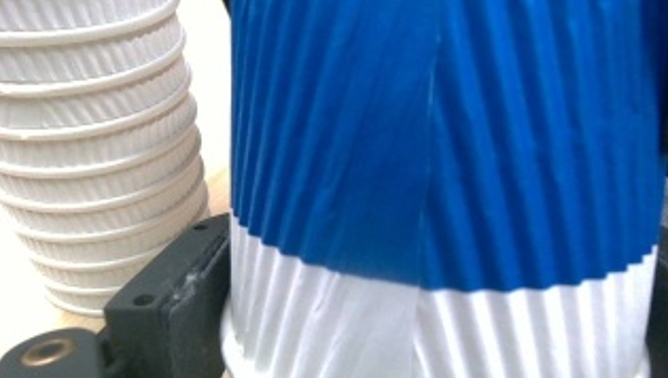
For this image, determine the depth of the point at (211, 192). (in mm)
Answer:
~276 millimeters
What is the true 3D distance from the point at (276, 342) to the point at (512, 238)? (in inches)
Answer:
~1.4 inches
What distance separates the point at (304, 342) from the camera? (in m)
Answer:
~0.061 meters
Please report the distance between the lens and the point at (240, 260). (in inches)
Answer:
~2.7 inches
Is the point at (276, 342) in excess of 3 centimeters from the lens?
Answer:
yep
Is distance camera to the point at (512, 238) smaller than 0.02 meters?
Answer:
nope
